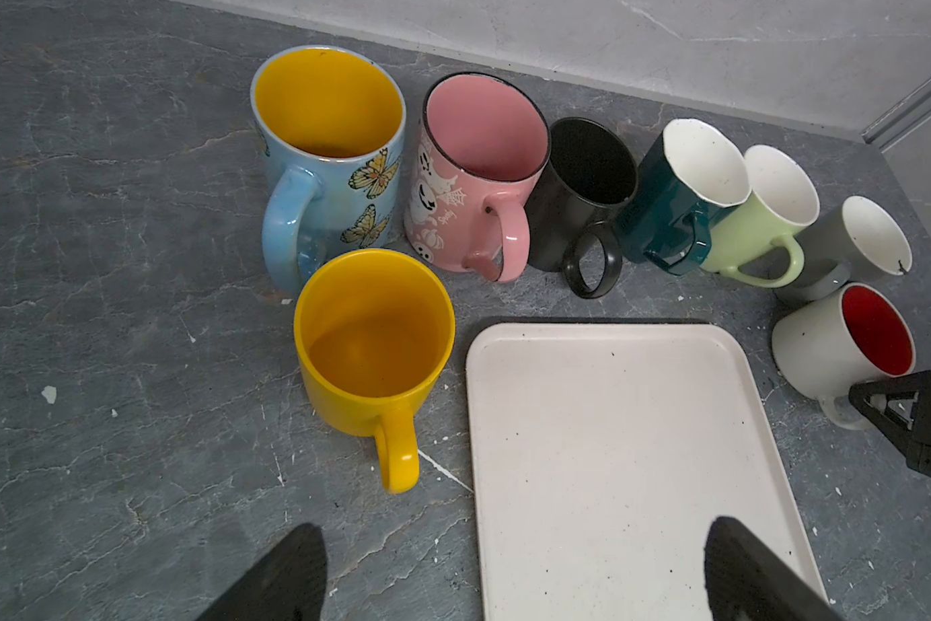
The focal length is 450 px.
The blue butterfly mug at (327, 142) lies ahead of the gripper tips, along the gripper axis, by 10.8 inches.
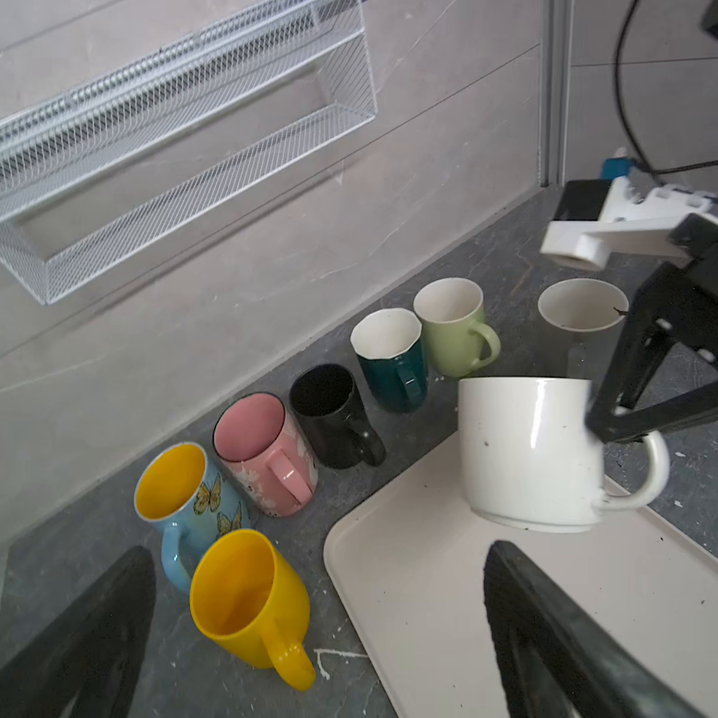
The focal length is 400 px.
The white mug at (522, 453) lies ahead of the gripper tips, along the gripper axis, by 4.5 inches.
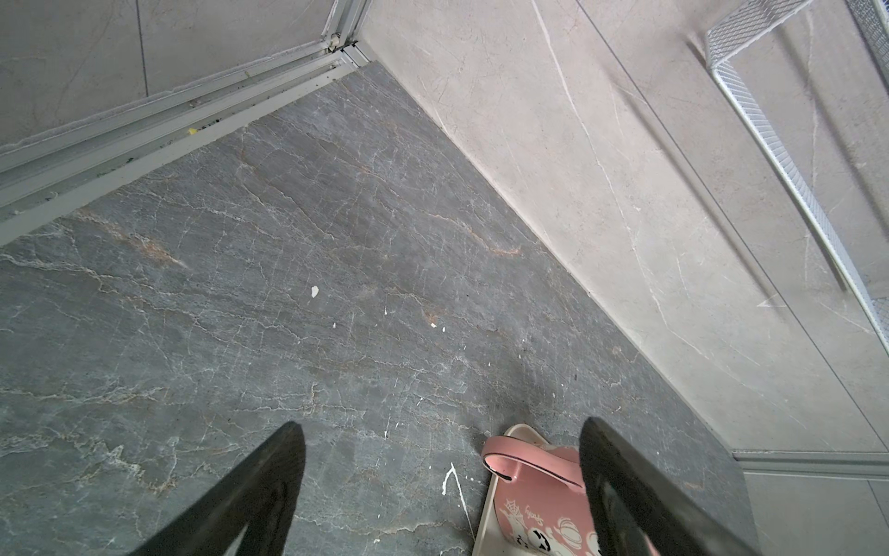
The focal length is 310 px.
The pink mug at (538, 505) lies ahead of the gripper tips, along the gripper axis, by 3.5 inches.
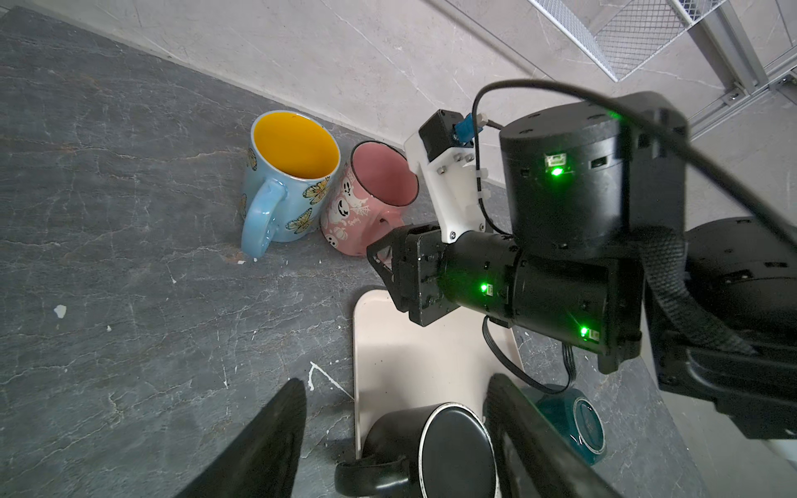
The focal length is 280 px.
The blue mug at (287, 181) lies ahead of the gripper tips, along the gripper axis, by 7.2 inches.
